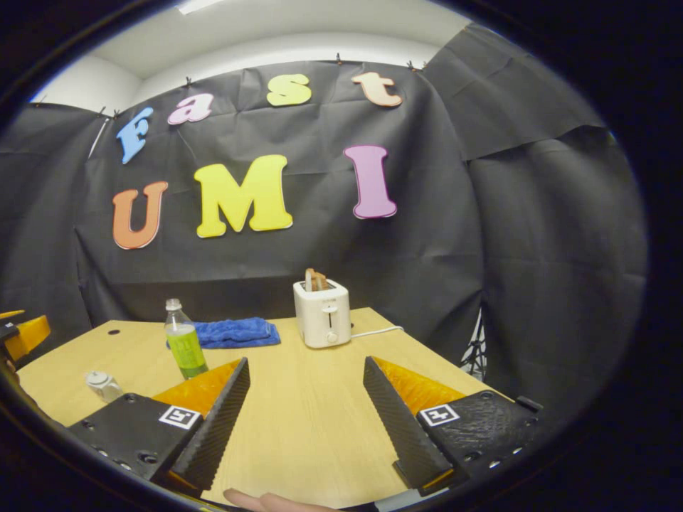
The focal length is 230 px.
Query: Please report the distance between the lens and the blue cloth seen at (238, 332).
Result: I'd say 583 millimeters.
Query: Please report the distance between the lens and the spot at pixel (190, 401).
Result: I'd say 68 millimeters.
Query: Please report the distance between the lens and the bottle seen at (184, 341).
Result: I'd say 306 millimeters.
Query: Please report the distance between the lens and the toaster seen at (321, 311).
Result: I'd say 532 millimeters.
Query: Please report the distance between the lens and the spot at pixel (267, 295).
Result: I'd say 772 millimeters.
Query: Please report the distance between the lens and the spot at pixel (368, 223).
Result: I'd say 784 millimeters.
